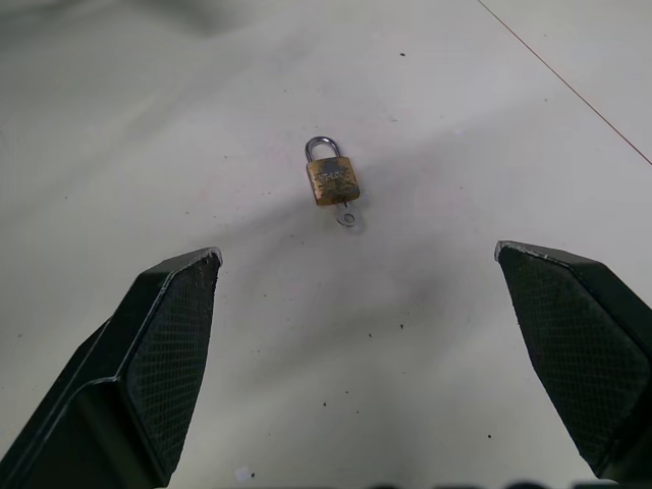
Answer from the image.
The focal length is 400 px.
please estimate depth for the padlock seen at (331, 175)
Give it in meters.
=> about 0.209 m
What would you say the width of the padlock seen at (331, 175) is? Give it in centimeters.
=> about 2.4 cm
